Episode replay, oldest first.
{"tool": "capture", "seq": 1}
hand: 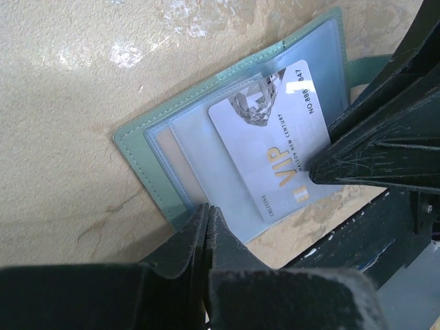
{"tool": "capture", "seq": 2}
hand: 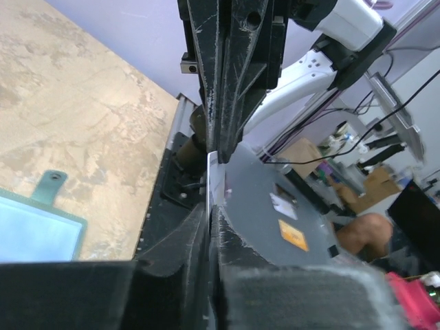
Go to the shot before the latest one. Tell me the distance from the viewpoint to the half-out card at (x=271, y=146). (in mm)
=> 146
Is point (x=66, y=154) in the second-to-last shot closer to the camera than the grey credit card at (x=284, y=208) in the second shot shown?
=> yes
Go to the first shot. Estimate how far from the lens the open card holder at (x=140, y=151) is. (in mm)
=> 132
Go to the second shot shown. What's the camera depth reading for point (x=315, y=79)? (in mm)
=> 451
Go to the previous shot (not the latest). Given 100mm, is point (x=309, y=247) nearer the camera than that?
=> no
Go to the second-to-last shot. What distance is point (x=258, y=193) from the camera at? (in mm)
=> 158
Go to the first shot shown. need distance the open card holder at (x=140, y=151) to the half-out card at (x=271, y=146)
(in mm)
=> 68
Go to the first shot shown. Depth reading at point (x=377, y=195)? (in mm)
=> 268
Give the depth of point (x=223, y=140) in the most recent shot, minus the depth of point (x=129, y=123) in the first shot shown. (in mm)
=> 29
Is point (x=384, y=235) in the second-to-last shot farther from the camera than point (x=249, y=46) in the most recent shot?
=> yes
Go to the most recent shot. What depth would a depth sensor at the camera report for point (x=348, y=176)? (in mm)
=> 1448
